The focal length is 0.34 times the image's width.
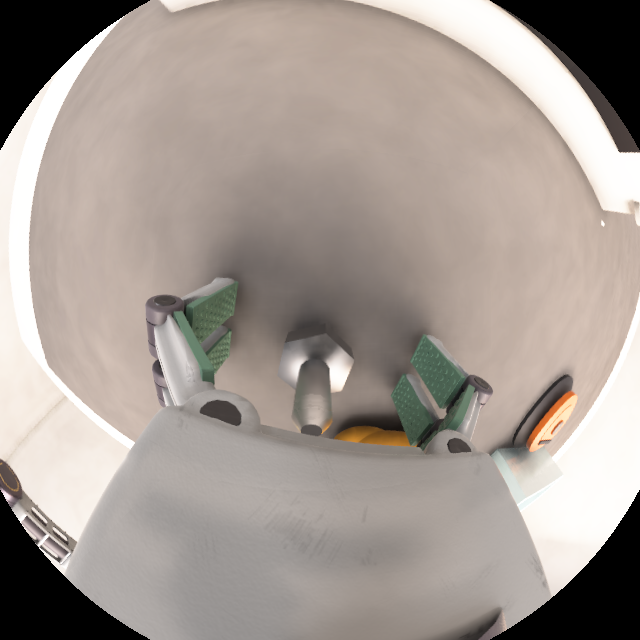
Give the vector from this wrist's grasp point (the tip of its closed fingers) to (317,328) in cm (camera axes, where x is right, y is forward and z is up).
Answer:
(-0.4, -1.6, 1.1)

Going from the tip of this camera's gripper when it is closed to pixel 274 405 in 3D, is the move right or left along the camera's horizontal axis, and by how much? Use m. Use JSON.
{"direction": "left", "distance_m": 0.037}

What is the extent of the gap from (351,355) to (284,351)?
3.4 centimetres

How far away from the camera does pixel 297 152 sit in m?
0.094

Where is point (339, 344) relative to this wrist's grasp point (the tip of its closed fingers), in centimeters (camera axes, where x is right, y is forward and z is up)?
(0.7, -2.0, 0.4)

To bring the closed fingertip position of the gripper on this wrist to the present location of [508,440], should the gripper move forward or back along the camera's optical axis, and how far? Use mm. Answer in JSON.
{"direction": "forward", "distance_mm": 66}

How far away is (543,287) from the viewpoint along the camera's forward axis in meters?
0.117

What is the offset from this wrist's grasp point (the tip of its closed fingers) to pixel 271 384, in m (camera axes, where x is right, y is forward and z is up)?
(-0.037, 0.020, -0.030)

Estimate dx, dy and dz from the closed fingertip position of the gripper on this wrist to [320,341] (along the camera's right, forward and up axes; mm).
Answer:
(-2, -24, 6)

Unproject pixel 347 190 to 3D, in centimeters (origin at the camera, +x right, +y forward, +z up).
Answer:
(1.5, 10.3, 7.0)

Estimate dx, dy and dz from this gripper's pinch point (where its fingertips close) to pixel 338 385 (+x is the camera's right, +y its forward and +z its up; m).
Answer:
(0.008, -0.014, -0.019)

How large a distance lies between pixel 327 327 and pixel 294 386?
0.037 metres

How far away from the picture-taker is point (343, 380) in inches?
4.47

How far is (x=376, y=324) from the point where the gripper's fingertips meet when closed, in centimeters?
3.5

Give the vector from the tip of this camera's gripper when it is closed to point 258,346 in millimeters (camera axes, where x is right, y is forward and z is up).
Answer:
(-42, 9, -1)

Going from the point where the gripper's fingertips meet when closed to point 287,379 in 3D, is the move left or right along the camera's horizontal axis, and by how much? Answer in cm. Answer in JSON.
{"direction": "left", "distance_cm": 2.0}

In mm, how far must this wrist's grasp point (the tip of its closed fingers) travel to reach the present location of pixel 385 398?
68

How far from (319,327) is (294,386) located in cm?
3.5

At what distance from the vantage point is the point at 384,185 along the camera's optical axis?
0.101m

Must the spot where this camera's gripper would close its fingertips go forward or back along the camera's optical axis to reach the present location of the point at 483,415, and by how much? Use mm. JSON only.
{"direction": "forward", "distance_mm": 38}
